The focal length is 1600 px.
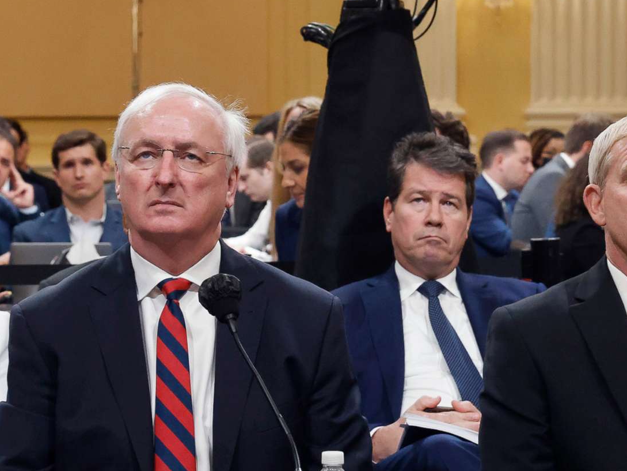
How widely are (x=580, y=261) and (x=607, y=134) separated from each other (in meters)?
1.99

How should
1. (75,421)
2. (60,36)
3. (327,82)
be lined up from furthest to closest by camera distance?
(60,36)
(327,82)
(75,421)

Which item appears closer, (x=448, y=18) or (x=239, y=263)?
(x=239, y=263)

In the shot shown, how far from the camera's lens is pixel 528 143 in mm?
7712

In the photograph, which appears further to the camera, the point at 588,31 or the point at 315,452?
the point at 588,31

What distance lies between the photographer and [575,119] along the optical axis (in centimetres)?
1089

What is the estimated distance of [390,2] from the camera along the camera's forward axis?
374 cm

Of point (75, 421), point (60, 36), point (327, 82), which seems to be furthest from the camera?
point (60, 36)

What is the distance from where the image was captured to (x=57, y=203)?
27.7ft

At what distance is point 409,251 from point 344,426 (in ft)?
3.71

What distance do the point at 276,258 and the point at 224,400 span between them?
2152mm

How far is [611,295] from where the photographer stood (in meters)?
2.63

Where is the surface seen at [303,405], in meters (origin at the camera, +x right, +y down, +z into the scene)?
(-0.02, 0.27, 2.54)

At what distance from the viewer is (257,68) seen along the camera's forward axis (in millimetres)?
10975

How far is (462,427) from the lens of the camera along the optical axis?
10.9 feet

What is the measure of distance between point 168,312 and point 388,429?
1.00 metres

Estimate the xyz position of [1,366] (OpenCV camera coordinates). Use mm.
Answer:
(-685, 289, 3488)

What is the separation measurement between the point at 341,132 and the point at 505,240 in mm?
2106

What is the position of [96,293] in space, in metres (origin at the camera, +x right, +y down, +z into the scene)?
(-0.34, 0.09, 2.52)

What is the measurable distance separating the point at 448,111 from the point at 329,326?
27.4 feet

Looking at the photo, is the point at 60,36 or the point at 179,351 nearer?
the point at 179,351

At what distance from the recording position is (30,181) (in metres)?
8.38

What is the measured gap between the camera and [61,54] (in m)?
10.8
